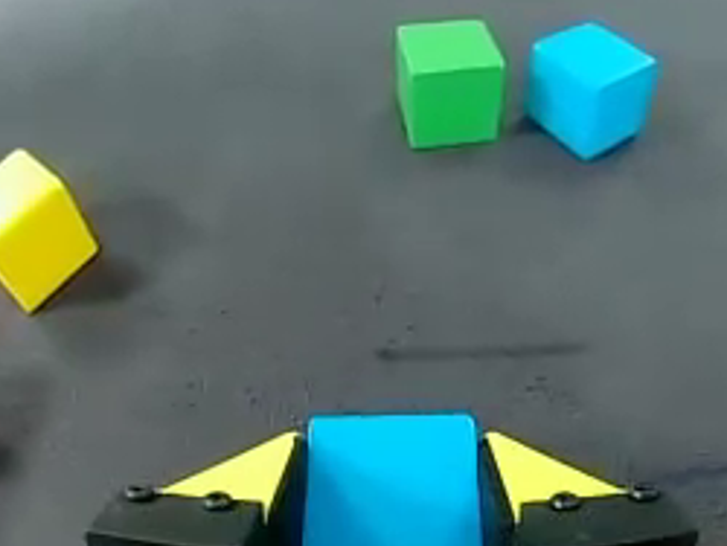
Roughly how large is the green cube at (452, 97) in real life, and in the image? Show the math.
True size ~ 4.1 cm
Edges: (446, 21), (456, 143)
Size in pixels = sqrt((456 - 446)**2 + (143 - 21)**2) = 122 px
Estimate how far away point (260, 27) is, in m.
0.259
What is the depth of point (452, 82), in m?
0.185
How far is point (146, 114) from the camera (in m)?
0.217
